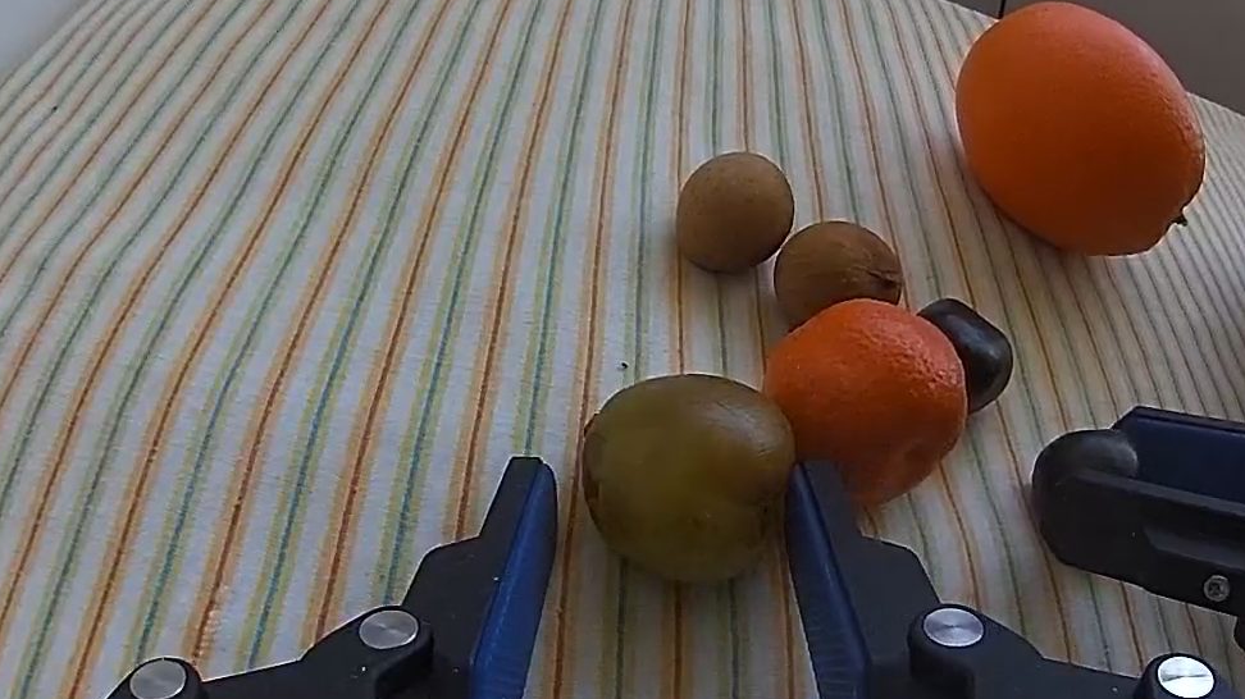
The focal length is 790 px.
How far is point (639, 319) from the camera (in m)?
0.155
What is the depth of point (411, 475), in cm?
12.0
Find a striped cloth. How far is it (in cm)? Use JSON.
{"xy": [200, 246], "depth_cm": 14.0}
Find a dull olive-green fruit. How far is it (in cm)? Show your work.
Location: (687, 471)
Edge pixels: (581, 447), (782, 502)
Apparent size = √((782 − 581)² + (502 − 447)²) = 208 px
Physical size ≈ 3.0 cm
Distance = focal length × physical size / apparent size = 790 × 3.0 / 208 = 11.4 cm
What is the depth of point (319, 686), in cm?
6.5
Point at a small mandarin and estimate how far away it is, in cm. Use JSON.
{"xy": [866, 392], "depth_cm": 12.2}
